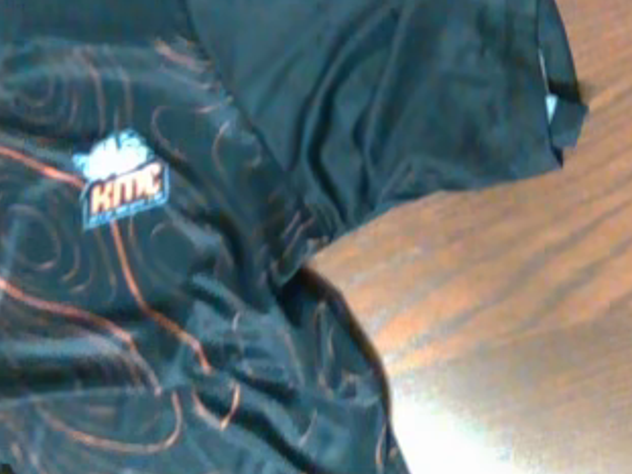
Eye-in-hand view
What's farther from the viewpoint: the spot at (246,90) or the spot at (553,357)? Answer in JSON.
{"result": "spot at (246,90)"}
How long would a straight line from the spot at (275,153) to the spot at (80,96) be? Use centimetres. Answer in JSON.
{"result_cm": 14.7}
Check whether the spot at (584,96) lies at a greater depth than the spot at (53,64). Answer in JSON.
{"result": false}
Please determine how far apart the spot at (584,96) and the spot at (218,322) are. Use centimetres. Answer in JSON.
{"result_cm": 25.5}
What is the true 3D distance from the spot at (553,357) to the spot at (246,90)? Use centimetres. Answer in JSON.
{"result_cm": 24.4}
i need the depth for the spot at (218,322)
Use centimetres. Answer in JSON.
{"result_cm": 42.1}
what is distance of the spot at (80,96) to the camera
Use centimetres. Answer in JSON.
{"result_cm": 45.6}
